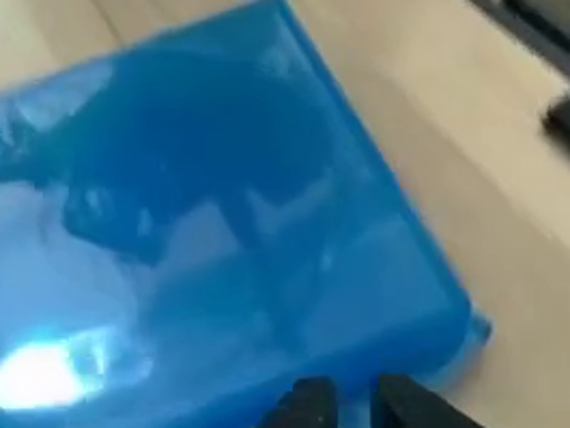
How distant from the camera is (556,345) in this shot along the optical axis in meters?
0.175

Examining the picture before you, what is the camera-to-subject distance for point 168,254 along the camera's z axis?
0.180m

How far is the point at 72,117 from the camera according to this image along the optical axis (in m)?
0.217

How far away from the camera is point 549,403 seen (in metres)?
0.165

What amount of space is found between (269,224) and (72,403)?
0.065 metres

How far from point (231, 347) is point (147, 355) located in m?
0.020

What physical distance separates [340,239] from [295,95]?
54mm

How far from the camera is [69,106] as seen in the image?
0.220 metres

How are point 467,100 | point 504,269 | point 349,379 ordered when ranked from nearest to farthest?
point 349,379 < point 504,269 < point 467,100

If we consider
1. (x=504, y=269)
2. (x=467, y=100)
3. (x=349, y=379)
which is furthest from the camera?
(x=467, y=100)

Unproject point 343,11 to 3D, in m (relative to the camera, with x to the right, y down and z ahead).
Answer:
(0.022, -0.076, 0.271)

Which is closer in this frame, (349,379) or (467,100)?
(349,379)

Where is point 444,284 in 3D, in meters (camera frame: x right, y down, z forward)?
(0.037, 0.017, 0.164)

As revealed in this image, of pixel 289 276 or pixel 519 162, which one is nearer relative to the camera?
pixel 289 276

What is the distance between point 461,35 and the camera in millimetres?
254

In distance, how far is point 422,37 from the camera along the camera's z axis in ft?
0.839

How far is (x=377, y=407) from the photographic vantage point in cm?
9.8

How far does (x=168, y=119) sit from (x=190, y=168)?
2.2 cm

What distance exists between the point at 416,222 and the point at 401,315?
0.091ft

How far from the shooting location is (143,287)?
175 mm

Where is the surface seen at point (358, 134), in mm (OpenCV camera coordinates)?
(20, -22, 197)

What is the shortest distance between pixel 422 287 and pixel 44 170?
0.114 m

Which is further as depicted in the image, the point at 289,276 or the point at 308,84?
the point at 308,84
